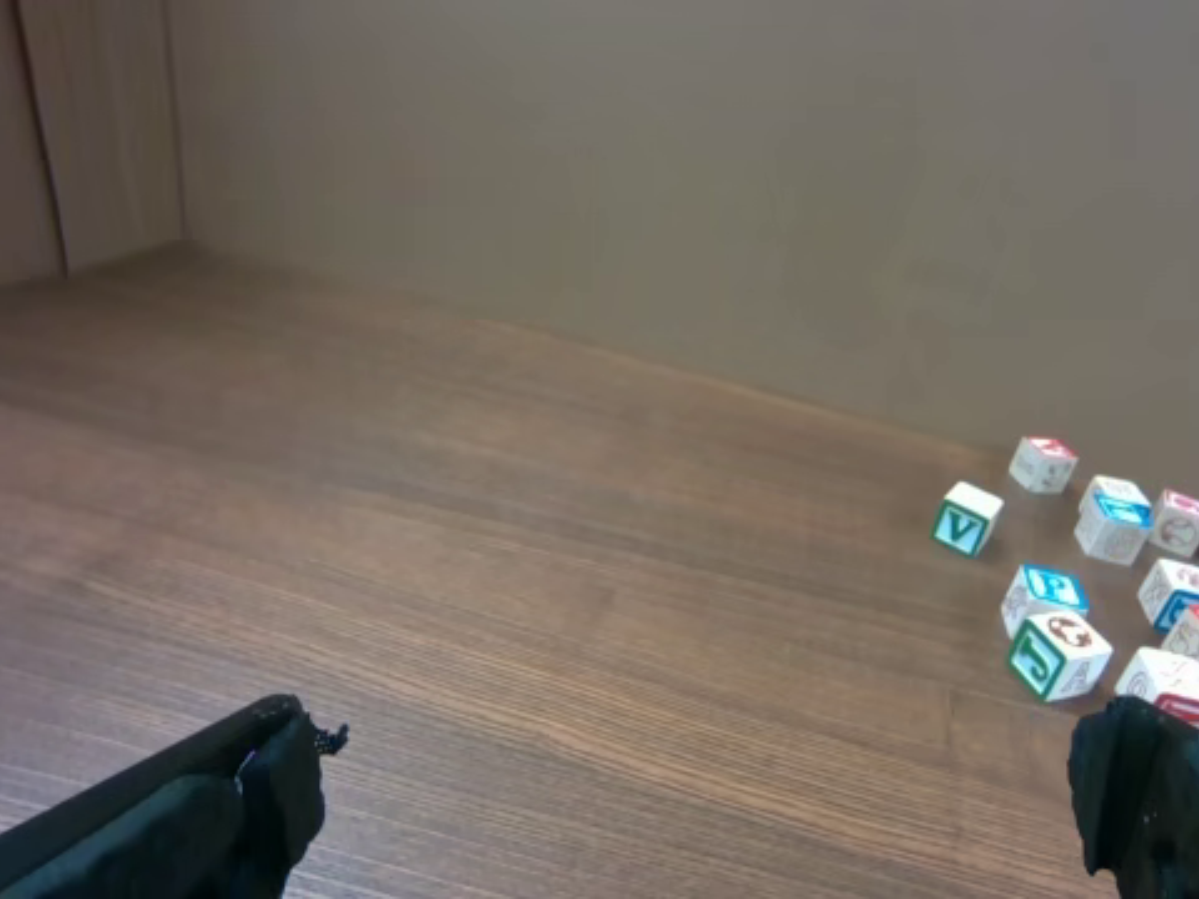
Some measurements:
- How wide do my fingers need to spread to hold the cat cube seen at <1062, 650>? Answer in a sentence.
- The span of the cat cube seen at <1062, 650> from edge to edge is 0.042 m.
- Please tell me the depth of the cat cube seen at <1062, 650> as seen from the camera. Answer in a sentence.
- The range from the camera to the cat cube seen at <1062, 650> is 0.368 m.
